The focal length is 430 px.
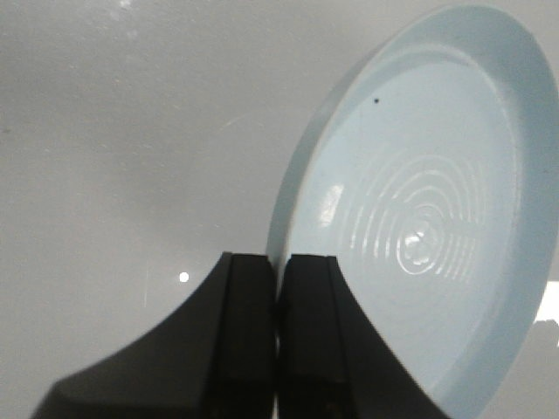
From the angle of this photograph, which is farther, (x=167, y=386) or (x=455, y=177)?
(x=455, y=177)

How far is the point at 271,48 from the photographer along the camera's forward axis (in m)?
0.273

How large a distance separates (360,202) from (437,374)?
0.097 m

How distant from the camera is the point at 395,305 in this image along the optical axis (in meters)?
0.171

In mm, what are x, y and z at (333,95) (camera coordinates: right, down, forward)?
(17, -30, 137)

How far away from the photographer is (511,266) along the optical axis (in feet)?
0.710

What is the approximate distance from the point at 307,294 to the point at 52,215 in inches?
7.66

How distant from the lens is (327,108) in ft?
0.439

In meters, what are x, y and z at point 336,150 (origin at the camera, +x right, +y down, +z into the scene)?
(0.019, -0.013, 0.142)

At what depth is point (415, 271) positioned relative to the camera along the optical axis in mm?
177

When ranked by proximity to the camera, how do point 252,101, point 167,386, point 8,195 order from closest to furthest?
point 167,386, point 8,195, point 252,101

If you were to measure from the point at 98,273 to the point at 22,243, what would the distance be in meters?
0.042

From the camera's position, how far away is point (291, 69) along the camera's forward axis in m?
0.278

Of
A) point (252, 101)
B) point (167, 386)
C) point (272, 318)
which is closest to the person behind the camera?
point (167, 386)

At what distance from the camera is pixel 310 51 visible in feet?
0.922

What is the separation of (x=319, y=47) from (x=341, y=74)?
23 mm

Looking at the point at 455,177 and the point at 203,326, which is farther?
the point at 455,177

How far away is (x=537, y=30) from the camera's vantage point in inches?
13.24

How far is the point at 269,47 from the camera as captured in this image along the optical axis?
0.273m

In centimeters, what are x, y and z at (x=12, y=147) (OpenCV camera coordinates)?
(-14.4, -2.3, 23.2)

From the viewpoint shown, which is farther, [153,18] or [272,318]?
[153,18]

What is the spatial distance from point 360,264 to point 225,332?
0.274 feet

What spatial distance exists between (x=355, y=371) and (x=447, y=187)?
0.410 feet
